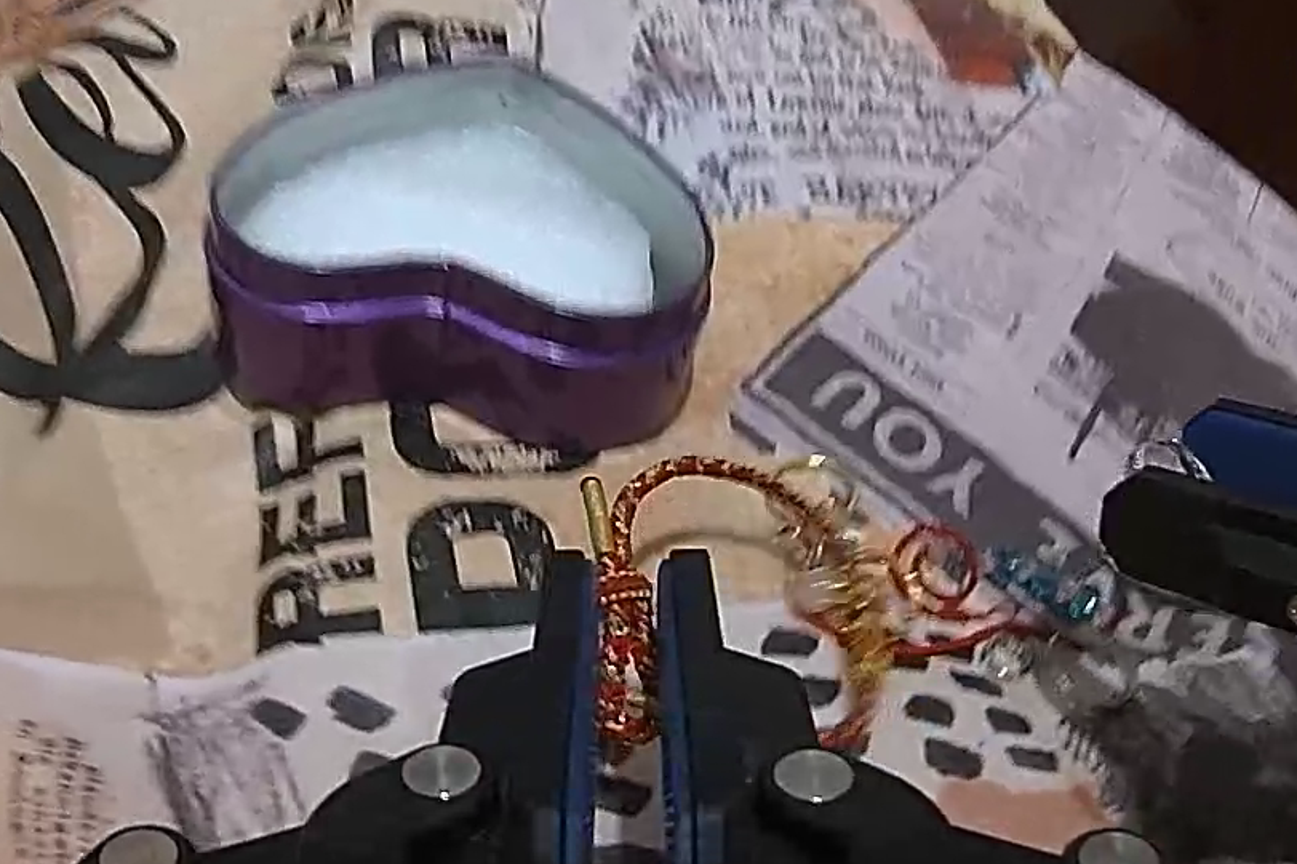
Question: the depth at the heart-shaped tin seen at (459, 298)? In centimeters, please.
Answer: Approx. 17 centimeters

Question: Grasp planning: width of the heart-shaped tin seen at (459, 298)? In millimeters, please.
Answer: Approx. 98 millimeters

